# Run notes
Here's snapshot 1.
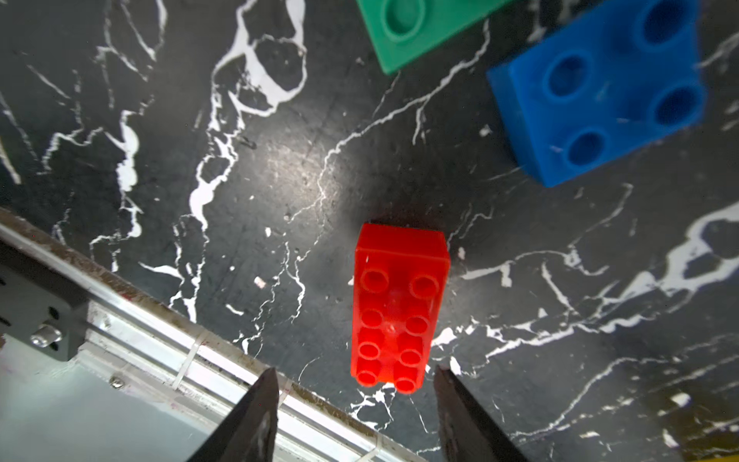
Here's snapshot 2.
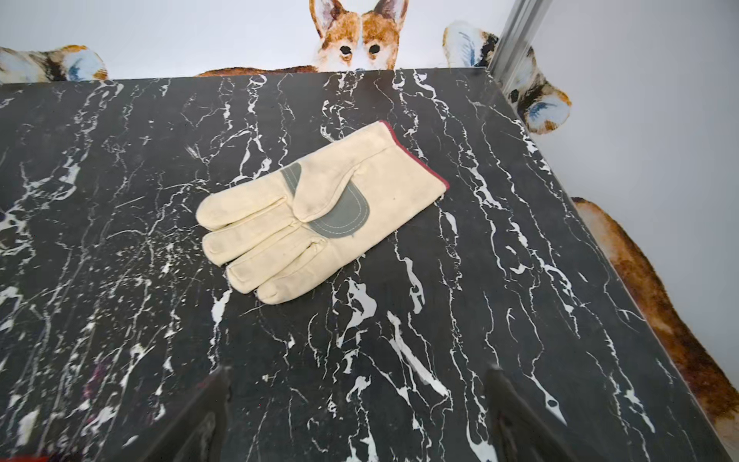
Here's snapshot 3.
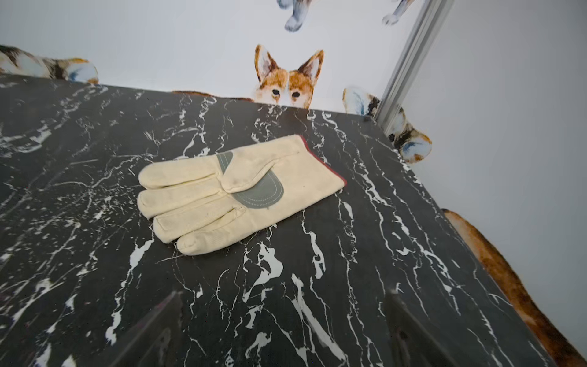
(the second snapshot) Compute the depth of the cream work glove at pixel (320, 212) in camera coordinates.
It's roughly 26.7 centimeters from the lens.
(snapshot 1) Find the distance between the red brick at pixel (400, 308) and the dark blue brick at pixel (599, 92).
Roughly 7.5 centimeters.
